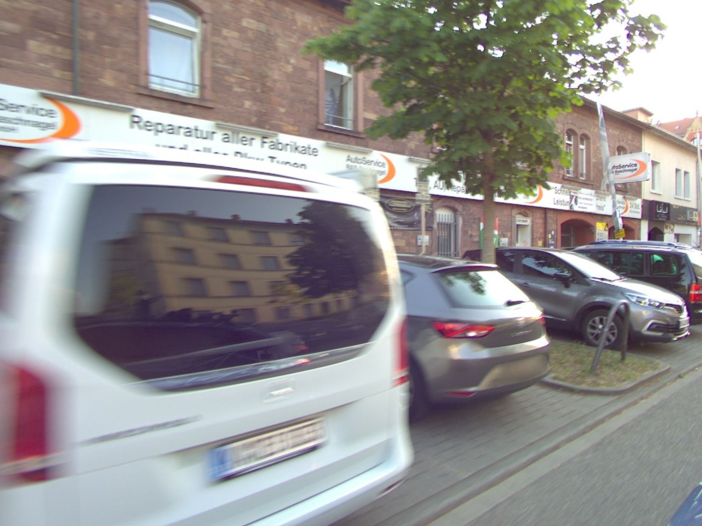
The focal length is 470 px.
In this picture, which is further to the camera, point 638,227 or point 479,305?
point 638,227

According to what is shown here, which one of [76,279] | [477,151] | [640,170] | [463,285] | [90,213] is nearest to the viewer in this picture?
[76,279]

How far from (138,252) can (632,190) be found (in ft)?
89.0

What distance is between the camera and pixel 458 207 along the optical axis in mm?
15640

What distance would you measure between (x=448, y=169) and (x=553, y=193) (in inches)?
546

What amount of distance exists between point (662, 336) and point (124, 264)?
7.76 metres

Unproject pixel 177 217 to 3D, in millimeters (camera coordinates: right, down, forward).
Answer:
(-637, -161, 1690)

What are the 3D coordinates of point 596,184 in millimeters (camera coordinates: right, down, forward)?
(11203, -3460, 21611)

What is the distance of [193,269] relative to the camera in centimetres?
164

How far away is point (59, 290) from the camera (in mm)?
1418

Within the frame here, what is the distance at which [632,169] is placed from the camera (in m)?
21.4

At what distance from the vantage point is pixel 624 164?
853 inches

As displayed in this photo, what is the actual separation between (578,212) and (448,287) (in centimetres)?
1858

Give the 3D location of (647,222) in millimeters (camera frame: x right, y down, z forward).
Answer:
(15635, -2072, 25081)

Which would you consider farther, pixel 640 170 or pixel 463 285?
pixel 640 170

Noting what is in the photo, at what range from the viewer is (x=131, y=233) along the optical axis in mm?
1566

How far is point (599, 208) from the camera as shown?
21.4m

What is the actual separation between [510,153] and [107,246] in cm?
619

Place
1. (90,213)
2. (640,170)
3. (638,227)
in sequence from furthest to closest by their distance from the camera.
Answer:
(638,227)
(640,170)
(90,213)

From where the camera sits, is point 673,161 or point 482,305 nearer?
point 482,305

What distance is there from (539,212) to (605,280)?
11936 mm

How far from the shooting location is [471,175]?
7.02 m

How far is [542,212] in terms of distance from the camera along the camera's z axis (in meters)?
18.8
